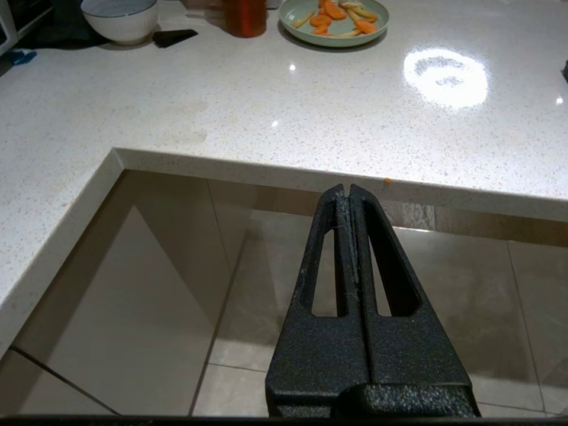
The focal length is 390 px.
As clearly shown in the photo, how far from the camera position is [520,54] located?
64.4 cm

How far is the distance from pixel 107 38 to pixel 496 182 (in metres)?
0.615

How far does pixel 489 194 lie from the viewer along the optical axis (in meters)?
0.433

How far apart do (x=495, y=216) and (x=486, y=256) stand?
0.709 ft

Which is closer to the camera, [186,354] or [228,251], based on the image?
[186,354]

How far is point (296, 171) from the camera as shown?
1.529 feet

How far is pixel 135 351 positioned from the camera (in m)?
0.665

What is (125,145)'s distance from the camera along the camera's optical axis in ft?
1.623

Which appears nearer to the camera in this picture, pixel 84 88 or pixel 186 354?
pixel 84 88

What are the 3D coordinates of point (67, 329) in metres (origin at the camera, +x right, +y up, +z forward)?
(-0.255, -0.138, 0.473)

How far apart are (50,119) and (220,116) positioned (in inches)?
8.62

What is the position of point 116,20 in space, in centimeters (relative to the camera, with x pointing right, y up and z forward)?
(-25.3, 29.2, 61.0)

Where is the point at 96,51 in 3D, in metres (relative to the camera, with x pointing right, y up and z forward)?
(-0.303, 0.262, 0.655)

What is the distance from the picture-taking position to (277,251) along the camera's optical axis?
1429mm

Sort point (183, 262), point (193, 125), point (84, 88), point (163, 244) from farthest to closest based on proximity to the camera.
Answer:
point (183, 262), point (163, 244), point (84, 88), point (193, 125)

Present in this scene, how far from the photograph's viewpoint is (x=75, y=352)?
0.497 m

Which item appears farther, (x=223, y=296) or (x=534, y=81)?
(x=223, y=296)

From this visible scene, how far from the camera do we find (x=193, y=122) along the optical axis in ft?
1.732

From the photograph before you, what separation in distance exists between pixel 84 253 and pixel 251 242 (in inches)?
38.77

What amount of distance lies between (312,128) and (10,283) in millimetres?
365

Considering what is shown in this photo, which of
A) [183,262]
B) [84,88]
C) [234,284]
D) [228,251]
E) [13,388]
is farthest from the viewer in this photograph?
[234,284]

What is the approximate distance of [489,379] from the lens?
1.102m

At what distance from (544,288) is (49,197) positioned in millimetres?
1474
